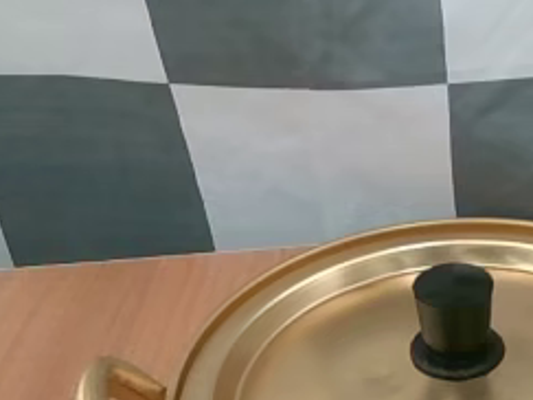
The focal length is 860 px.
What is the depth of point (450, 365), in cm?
24.1
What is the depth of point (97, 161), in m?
0.525
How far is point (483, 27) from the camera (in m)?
0.437
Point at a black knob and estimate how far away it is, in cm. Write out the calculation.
Location: (459, 346)
Endpoints: (458, 264), (458, 379)
Apparent size = 379 - 264 = 115 px
Real size: about 3.2 cm
Distance = focal length * real size / apparent size = 860 * 3.2 / 115 = 23.9 cm
